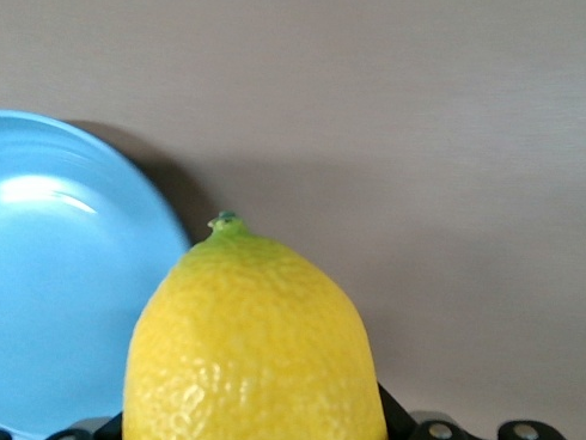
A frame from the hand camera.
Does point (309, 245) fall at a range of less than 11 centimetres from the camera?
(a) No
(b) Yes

a

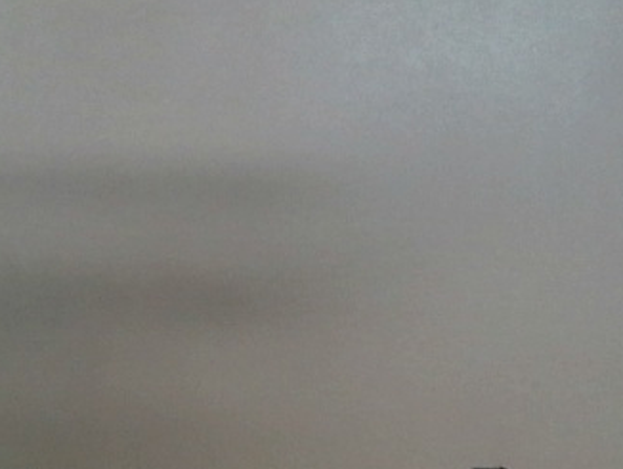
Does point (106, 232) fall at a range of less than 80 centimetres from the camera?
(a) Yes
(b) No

a

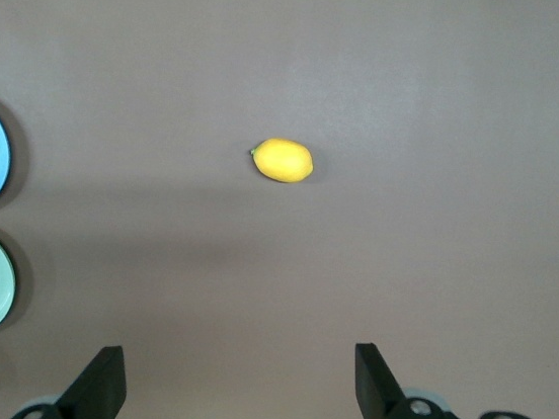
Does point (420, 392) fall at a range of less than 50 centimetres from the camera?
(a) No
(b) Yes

a

